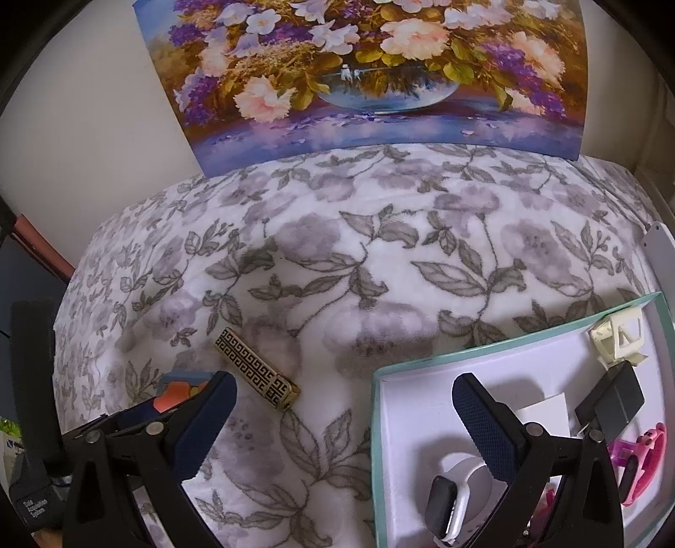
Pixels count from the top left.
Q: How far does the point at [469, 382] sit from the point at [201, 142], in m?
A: 0.435 meters.
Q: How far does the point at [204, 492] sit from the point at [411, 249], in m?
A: 0.264 meters.
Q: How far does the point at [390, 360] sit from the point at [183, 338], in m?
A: 0.190 meters.
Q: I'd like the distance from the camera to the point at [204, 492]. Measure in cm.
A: 14.2 centimeters.
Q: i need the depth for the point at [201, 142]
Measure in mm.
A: 303 millimeters.
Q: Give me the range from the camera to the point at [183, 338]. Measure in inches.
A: 8.4 inches.
